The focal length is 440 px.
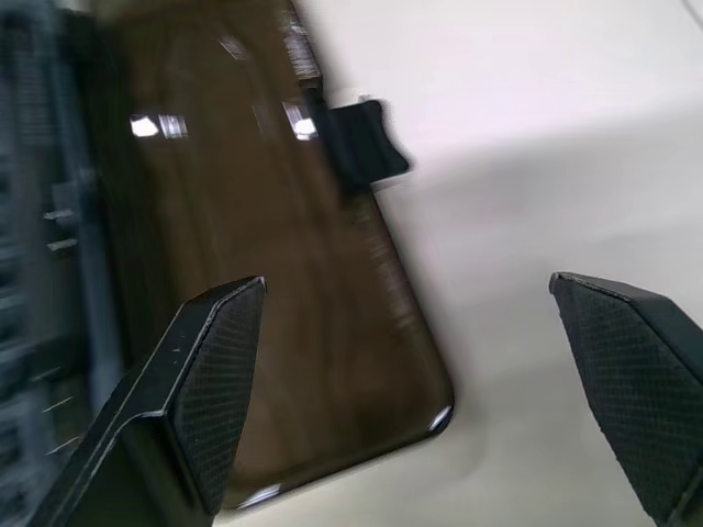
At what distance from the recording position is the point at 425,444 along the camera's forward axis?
0.120 metres

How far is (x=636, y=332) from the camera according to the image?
72mm

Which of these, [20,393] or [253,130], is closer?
[20,393]

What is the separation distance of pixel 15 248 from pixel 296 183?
0.298ft

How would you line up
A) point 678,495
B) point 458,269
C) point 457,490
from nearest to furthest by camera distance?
point 678,495
point 457,490
point 458,269

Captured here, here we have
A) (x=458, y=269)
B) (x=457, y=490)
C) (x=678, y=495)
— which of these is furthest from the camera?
(x=458, y=269)

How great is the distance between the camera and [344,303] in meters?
0.134

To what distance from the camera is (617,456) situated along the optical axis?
0.078m

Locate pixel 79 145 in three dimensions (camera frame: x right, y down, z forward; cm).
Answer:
(-9.2, -4.1, 14.8)

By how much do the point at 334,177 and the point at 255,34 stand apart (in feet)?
0.235

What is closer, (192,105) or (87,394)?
(87,394)

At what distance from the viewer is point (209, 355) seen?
6.9cm

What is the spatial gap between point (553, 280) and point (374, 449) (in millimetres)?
65

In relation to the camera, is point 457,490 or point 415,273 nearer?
point 457,490

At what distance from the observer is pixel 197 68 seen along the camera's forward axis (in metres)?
0.163

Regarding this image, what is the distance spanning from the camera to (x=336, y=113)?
157mm

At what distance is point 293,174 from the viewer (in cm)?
14.9

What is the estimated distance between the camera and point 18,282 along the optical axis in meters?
0.131

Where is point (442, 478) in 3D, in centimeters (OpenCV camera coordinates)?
(2.6, 5.8, 11.5)

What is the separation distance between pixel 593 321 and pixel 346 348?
6.7 centimetres

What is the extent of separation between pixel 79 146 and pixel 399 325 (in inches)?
4.90

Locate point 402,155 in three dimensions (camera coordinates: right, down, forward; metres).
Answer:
(0.020, -0.038, 0.153)
